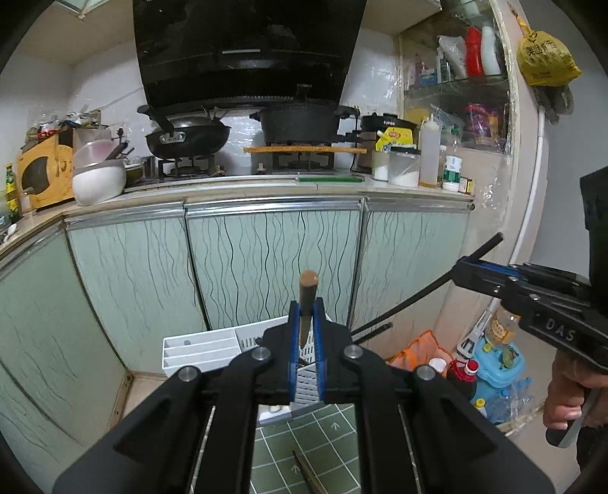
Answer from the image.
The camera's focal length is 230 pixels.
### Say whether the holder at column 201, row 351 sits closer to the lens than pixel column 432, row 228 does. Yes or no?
yes

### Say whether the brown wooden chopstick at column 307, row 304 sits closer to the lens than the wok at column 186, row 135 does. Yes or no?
yes

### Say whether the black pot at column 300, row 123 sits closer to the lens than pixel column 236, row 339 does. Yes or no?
no

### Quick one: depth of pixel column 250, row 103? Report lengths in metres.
About 0.885 metres from the camera.

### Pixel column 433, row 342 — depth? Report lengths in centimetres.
Close to 73.5 centimetres.

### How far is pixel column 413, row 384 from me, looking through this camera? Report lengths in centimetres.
Roughly 6.2 centimetres from the viewpoint.

